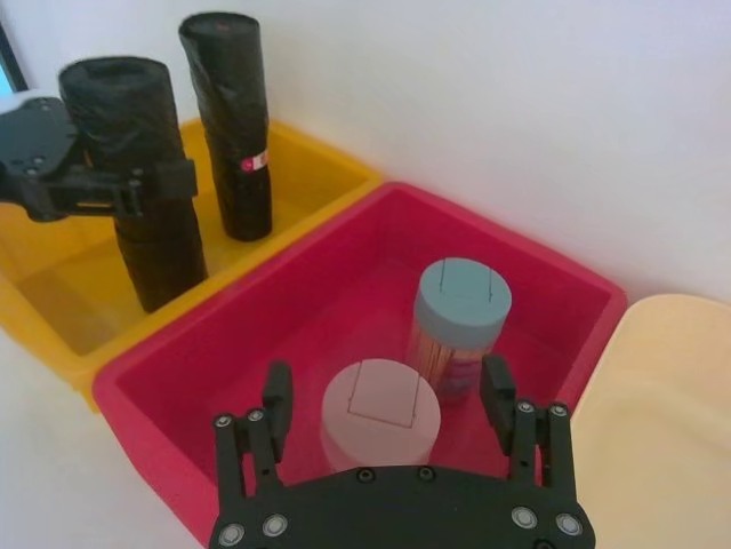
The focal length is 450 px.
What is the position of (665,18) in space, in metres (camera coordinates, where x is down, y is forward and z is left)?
(-0.119, 0.207, -0.140)

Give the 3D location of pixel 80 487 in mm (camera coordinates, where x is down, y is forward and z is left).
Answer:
(112, 234, 148)

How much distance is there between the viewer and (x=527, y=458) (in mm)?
131

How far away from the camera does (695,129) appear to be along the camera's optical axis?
8.82 inches

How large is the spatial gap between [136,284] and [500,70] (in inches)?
10.26

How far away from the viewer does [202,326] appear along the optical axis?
0.749 feet

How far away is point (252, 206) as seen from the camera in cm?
34.8

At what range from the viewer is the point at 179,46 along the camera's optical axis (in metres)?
0.422

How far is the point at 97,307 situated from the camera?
0.312m

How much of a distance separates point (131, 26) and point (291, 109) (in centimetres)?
21.5

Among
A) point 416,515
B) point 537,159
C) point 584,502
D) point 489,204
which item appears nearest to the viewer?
point 416,515

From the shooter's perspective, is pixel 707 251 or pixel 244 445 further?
pixel 707 251

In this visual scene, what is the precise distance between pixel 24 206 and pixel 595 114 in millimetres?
287

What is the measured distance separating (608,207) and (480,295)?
10.8 centimetres

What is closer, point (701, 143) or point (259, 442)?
point (259, 442)

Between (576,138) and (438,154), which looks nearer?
(576,138)

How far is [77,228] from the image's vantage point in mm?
335

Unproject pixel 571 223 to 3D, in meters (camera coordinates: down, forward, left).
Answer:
(-0.033, 0.289, -0.135)

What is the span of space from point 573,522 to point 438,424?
0.079 meters

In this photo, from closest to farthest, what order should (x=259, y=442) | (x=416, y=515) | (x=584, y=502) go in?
(x=416, y=515) < (x=259, y=442) < (x=584, y=502)

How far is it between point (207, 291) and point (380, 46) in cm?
19.9

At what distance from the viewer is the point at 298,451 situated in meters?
0.252

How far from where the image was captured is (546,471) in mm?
130
